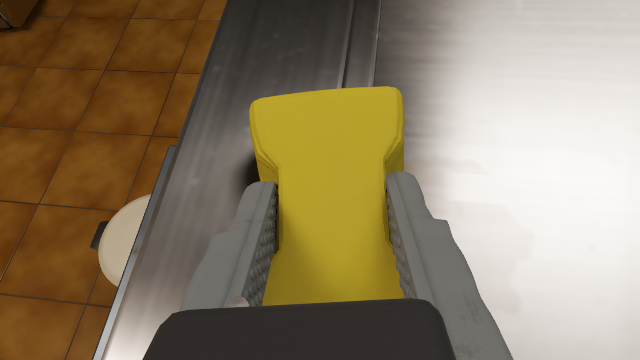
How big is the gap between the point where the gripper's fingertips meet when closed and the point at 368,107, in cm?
3.7

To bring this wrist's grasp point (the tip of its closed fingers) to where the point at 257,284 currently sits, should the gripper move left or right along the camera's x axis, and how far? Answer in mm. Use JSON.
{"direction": "left", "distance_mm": 21}

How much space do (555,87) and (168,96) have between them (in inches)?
68.43

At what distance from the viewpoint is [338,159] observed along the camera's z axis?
0.161 meters

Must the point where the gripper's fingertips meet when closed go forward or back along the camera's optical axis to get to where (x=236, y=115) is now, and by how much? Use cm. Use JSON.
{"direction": "forward", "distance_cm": 4.5}

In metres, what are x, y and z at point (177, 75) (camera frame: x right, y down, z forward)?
(-0.576, -0.423, 1.823)

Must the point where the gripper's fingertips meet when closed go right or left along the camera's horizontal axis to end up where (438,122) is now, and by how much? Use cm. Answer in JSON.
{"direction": "right", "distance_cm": 4.9}

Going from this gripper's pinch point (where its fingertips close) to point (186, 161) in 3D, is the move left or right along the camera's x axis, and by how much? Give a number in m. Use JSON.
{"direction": "left", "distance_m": 0.064}

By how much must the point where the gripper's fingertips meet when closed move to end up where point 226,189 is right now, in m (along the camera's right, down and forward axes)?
(-0.044, -0.002, 0.025)

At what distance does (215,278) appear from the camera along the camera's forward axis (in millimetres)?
110

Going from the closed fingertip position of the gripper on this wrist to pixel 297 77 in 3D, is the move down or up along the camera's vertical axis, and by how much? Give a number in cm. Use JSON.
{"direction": "up", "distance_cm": 5.7}

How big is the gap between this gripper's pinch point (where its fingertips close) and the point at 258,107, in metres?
0.046

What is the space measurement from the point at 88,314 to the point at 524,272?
4.797 feet

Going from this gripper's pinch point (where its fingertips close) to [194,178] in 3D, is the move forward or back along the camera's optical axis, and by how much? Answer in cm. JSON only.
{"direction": "forward", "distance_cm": 2.9}

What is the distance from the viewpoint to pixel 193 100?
0.728 ft

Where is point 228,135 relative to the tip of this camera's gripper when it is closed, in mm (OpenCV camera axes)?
(-46, -27, 40)

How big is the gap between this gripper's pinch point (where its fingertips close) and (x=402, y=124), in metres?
0.039

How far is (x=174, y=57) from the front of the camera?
1.878m

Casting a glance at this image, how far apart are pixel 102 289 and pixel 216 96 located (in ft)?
4.509

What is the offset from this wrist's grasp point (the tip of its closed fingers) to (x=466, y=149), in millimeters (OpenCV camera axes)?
(59, -20, 25)
